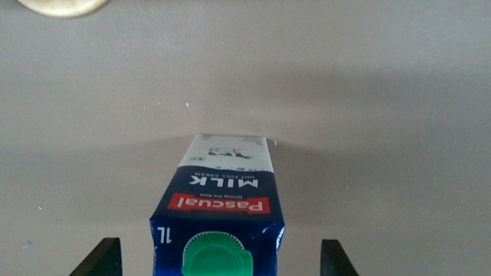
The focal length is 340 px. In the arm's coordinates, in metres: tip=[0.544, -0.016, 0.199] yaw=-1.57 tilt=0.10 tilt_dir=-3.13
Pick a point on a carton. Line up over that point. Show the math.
Carton: pixel (217, 223)
Where the gripper would land: (221, 254)
Gap right in the picture ≈ -0.002 m
Gap up in the picture ≈ 0.011 m
Picture right, in the arm's axes = (cos(yaw), sin(yaw)) = (cos(-1.57), sin(-1.57)) = (0.001, -1.000)
Picture up, in the arm's axes = (-sin(yaw), cos(yaw)) = (1.000, 0.001)
Move = gap right × picture right + gap up × picture up = -0.002 × (0.001, -1.000) + 0.011 × (1.000, 0.001) = (0.011, 0.002) m
Goal = tip + move = (0.544, -0.016) + (0.011, 0.002) = (0.555, -0.014) m
Distance to move = √(0.011² + 0.002²) = 0.011 m
Already lined up (within 0.02 m)? 0.011 < 0.02, so yes
